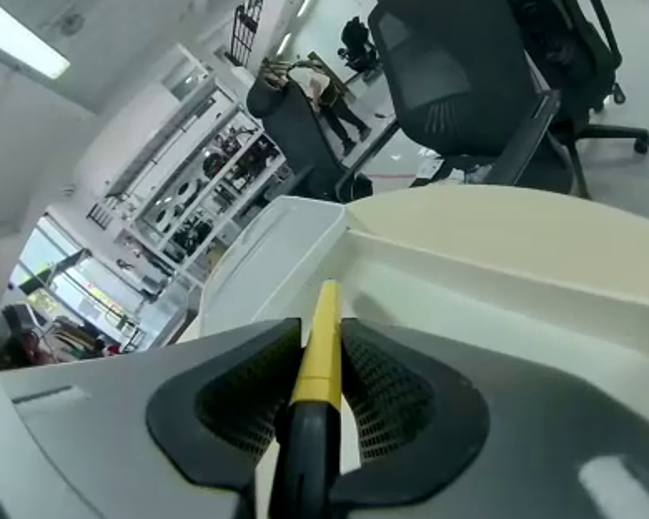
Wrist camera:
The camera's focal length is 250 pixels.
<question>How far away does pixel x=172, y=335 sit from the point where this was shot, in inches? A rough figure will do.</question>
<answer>123in.</answer>
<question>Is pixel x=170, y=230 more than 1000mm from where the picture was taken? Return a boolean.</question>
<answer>True</answer>
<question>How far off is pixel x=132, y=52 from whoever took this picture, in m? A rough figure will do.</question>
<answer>1.87m.</answer>
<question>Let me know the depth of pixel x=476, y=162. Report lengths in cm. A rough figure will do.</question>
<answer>62cm.</answer>
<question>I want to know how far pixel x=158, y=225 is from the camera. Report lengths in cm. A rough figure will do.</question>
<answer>252cm.</answer>
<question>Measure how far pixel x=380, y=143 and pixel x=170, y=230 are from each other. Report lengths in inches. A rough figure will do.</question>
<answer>101in.</answer>
